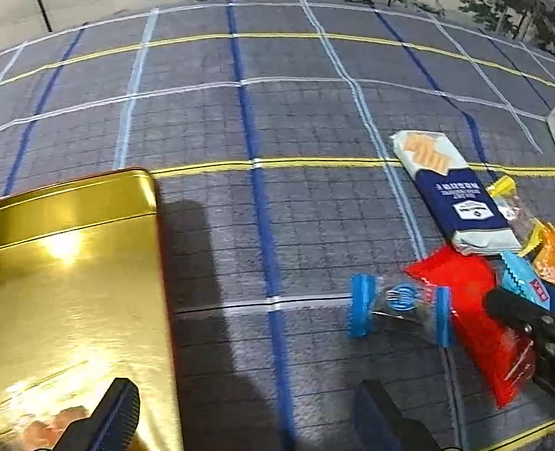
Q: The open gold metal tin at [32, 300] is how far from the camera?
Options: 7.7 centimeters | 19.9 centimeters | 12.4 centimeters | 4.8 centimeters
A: 19.9 centimeters
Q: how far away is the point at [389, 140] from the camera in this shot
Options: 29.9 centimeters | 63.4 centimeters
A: 29.9 centimeters
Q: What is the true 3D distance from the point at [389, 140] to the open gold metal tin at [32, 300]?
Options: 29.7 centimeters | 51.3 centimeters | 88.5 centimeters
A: 29.7 centimeters
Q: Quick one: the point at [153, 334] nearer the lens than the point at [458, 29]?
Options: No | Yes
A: Yes
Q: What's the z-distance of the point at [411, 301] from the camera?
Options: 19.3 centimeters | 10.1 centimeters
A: 19.3 centimeters
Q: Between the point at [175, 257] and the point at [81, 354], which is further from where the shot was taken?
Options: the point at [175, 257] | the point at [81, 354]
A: the point at [175, 257]
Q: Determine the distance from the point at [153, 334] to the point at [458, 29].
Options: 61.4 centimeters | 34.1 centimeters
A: 61.4 centimeters
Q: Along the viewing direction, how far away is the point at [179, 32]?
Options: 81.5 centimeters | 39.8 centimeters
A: 39.8 centimeters
